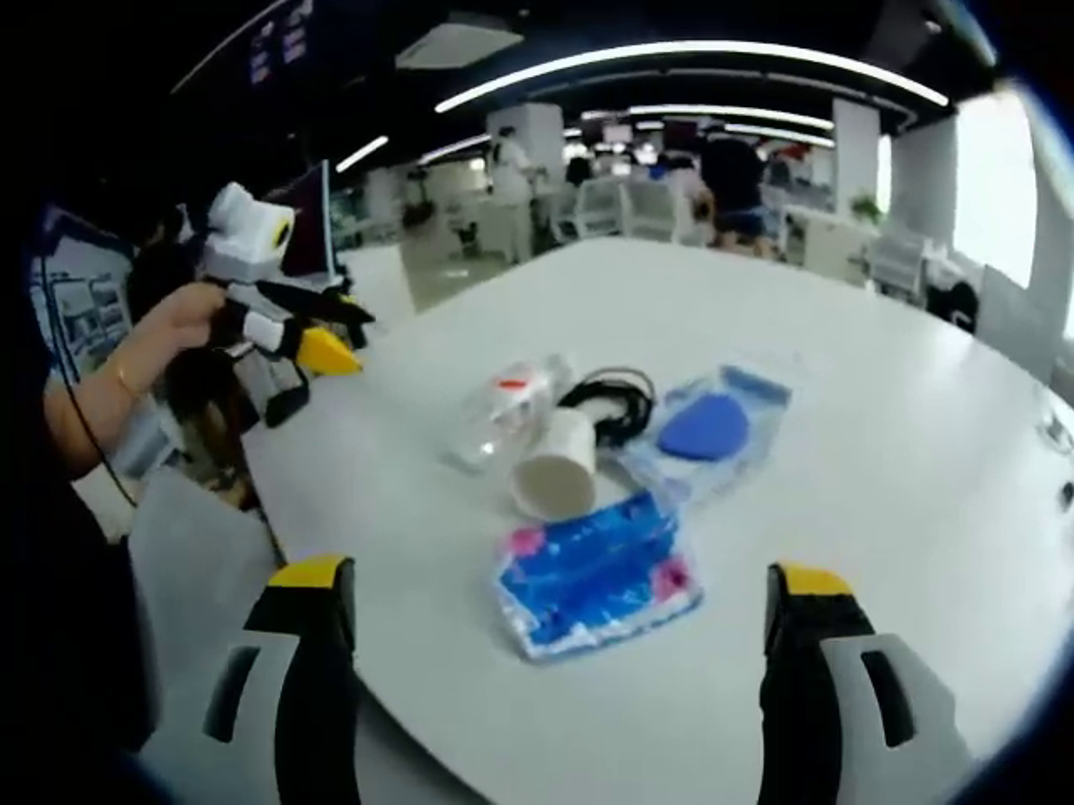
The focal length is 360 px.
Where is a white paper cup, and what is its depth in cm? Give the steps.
Position in the image: (554, 487)
Edges: (517, 464), (594, 464)
Span in pixels = 594 - 517 = 77 px
True span: about 5.7 cm
Depth = focal length * true span / span in pixels = 360 * 5.7 / 77 = 26.6 cm
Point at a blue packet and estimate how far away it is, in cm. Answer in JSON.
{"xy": [588, 582], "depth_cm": 21.7}
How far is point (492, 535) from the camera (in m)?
0.281
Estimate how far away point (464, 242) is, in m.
4.500
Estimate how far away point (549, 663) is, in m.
0.192
